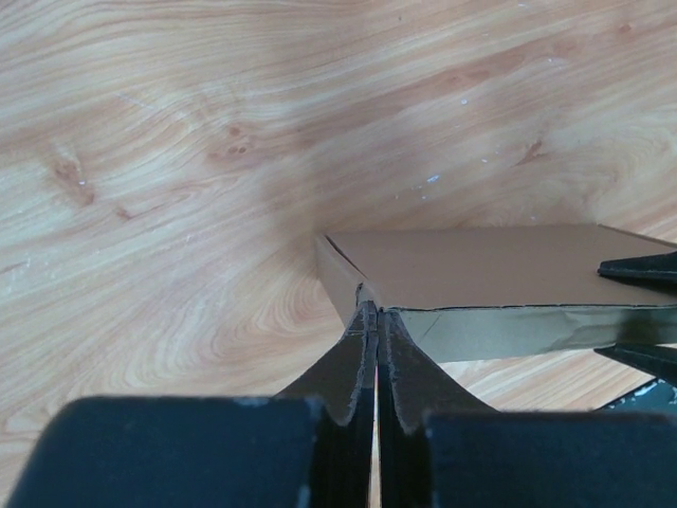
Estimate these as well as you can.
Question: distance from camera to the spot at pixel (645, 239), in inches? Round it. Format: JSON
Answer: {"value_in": 10}

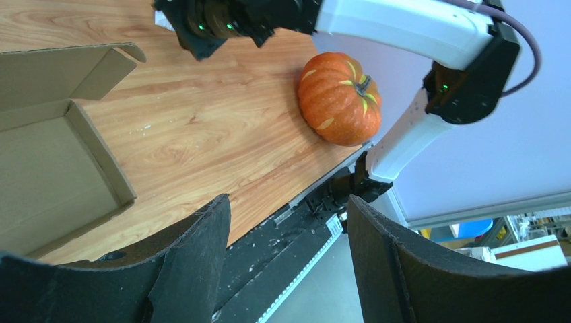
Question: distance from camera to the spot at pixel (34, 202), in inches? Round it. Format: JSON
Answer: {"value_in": 12}

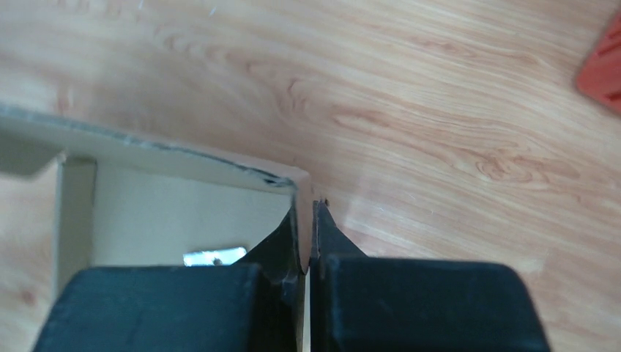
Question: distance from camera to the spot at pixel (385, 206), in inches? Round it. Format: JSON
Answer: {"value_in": 10}

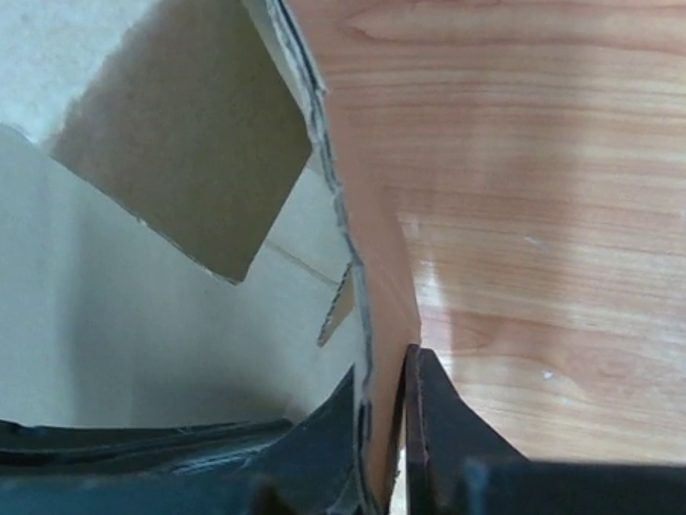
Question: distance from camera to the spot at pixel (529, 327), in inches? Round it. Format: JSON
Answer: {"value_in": 7}

